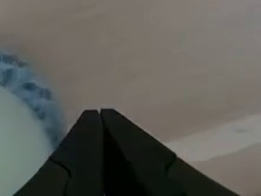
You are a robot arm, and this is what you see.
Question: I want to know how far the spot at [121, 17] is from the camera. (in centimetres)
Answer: Roughly 27.0 centimetres.

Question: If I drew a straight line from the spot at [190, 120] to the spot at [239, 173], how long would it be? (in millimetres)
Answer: They're about 62 millimetres apart.

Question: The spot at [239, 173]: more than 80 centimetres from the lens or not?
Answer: Nope

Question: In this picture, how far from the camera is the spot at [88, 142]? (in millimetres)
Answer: It's about 84 millimetres away.

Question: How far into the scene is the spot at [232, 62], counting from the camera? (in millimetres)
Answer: Roughly 297 millimetres from the viewpoint.

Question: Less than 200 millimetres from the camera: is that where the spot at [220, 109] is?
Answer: Nope

